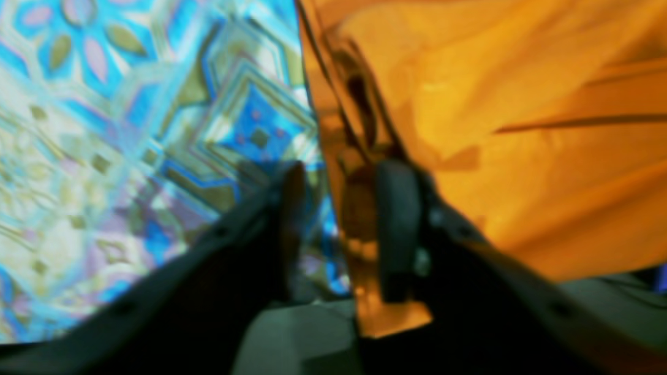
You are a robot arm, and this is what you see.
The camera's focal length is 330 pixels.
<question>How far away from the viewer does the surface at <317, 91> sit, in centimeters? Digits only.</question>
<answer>14.5</answer>
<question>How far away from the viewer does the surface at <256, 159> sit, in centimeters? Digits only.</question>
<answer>15.5</answer>
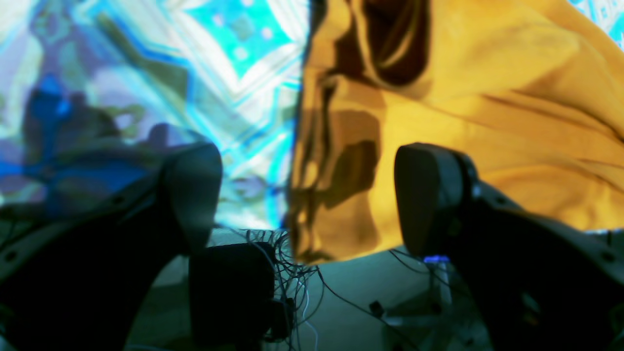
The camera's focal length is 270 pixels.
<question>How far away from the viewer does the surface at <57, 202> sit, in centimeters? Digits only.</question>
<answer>9.9</answer>
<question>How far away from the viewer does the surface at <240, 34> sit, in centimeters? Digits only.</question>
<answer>10.4</answer>
